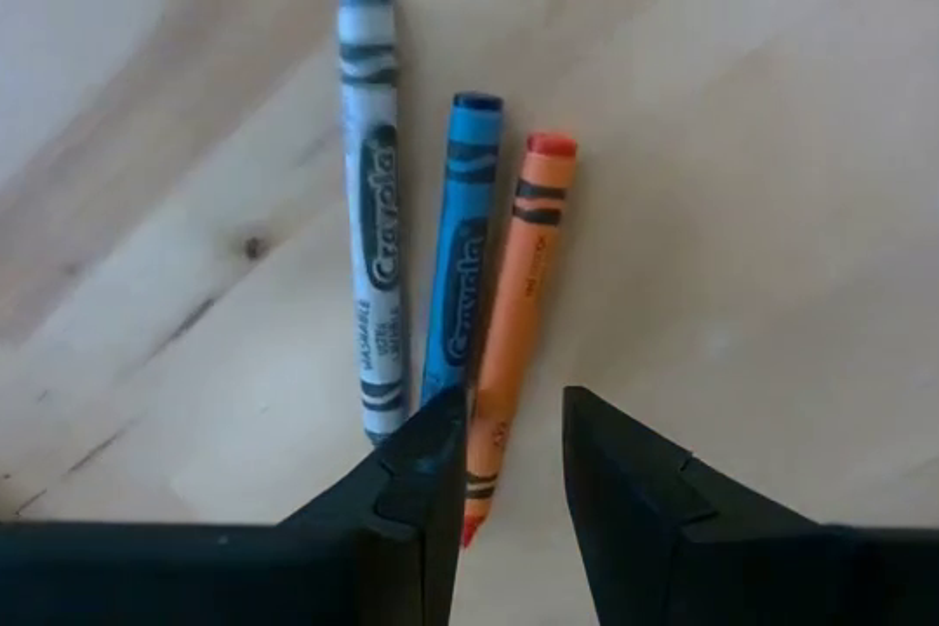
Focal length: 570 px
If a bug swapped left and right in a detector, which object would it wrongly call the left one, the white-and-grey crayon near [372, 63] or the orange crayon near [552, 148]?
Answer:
the orange crayon
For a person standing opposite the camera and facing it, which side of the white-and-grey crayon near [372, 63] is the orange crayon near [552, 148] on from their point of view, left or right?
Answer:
left
